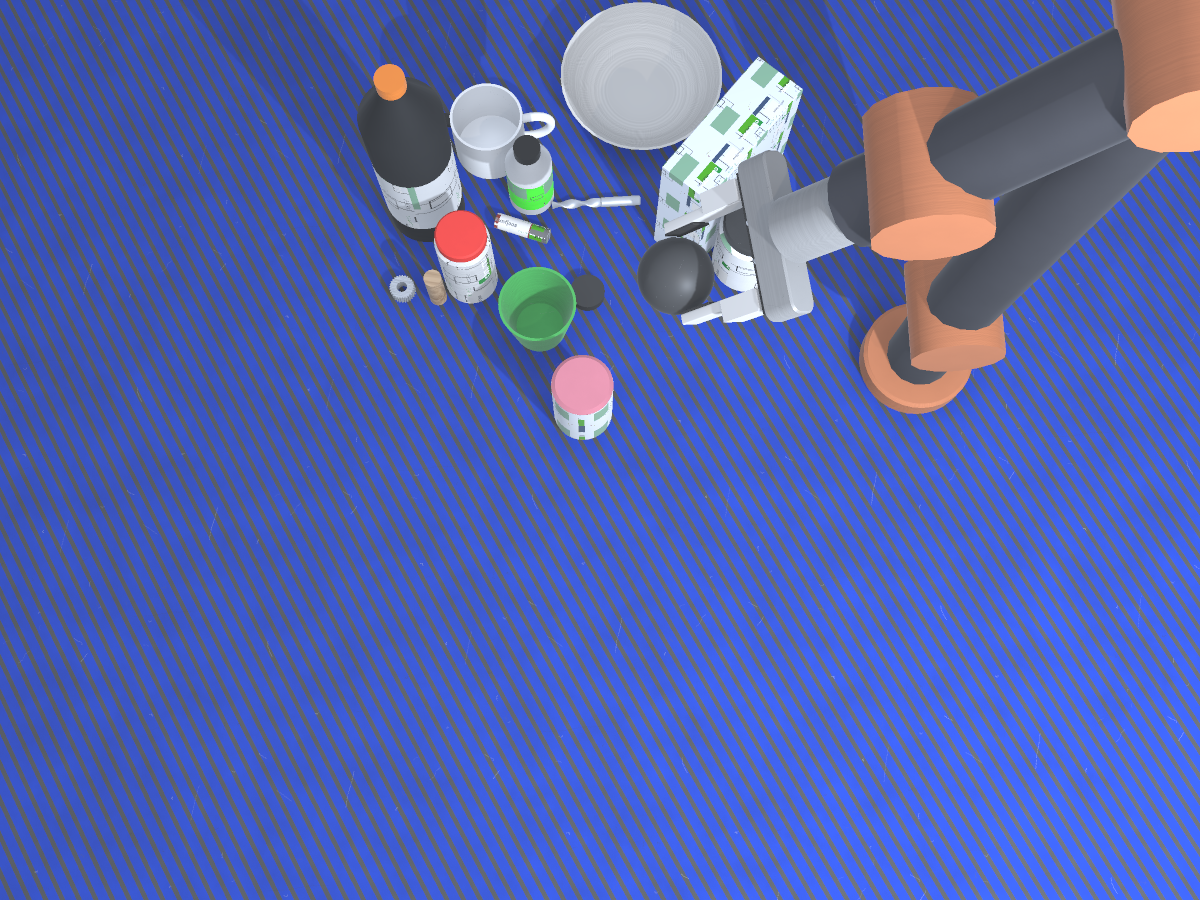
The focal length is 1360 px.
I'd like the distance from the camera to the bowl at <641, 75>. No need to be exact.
1.6 meters or so.
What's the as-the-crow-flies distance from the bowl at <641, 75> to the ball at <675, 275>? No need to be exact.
Around 0.5 meters.
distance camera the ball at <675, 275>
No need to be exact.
Roughly 1.2 meters from the viewpoint.
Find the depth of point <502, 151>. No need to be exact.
1.5 meters or so.
